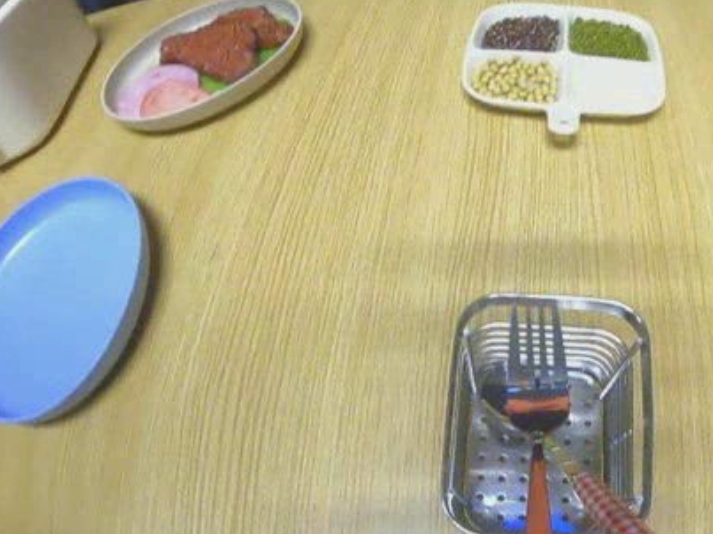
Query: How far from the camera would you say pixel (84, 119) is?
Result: Approximately 21.4 inches
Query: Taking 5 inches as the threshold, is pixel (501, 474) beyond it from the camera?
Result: Yes
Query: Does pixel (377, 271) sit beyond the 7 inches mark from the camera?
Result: Yes
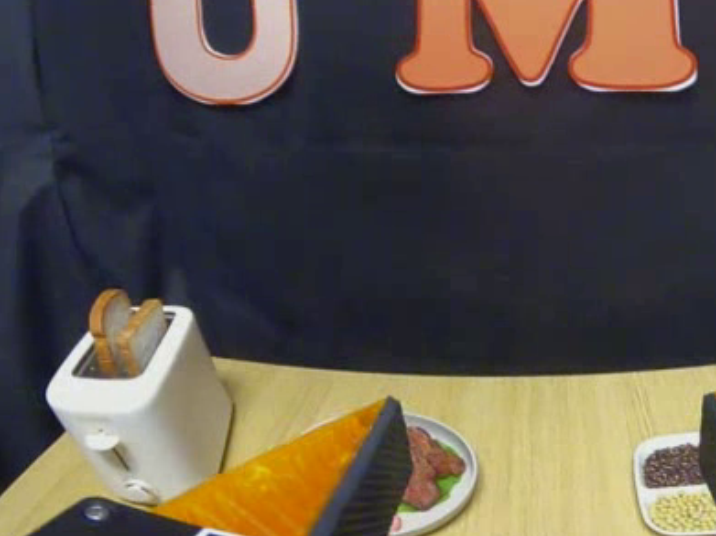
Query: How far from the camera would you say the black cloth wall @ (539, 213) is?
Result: Approximately 27.5 inches
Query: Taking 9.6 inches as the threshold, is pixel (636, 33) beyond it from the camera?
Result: Yes
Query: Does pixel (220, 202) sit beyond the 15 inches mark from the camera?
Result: Yes
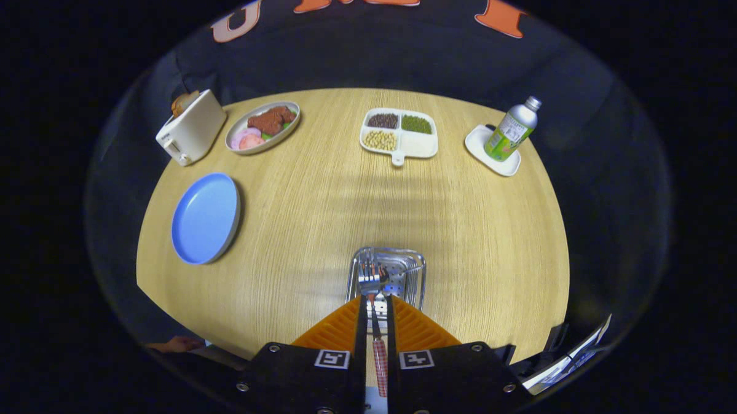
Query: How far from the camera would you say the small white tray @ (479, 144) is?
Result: Approximately 15.0 inches
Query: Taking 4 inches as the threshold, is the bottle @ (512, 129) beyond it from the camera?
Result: Yes
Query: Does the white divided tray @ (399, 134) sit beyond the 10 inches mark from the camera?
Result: Yes
